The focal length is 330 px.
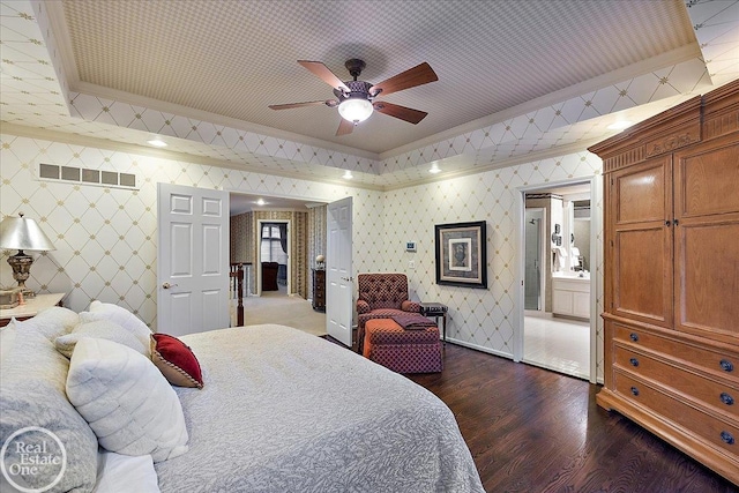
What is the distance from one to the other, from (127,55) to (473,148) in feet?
10.5

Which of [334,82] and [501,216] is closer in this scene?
[334,82]

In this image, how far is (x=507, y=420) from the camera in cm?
258

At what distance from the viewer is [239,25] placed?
211 cm

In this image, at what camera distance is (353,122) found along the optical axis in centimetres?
269

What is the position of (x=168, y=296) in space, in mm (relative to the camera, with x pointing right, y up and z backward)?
(-2105, -519, -3467)

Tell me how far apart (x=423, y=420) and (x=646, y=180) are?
2431 mm

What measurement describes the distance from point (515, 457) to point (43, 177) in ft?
14.8

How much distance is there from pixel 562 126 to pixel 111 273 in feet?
15.1

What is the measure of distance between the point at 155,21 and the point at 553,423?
3.91 meters

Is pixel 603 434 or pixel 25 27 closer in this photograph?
pixel 25 27

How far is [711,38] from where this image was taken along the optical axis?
5.95 feet

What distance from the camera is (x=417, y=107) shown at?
3334 mm

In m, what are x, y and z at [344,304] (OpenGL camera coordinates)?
(-0.34, -0.79, -4.54)

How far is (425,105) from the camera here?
129 inches

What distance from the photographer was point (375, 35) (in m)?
2.19

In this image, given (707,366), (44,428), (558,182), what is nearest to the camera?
(44,428)

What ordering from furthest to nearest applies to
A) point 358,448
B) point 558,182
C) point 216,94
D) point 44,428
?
point 558,182
point 216,94
point 358,448
point 44,428

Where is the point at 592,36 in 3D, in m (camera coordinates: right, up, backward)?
(1.48, 1.39, -2.20)

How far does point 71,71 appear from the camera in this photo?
2539 mm

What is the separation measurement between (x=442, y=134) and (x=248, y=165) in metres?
2.46

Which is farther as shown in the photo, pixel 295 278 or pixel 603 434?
pixel 295 278

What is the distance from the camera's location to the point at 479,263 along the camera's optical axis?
4.30 meters
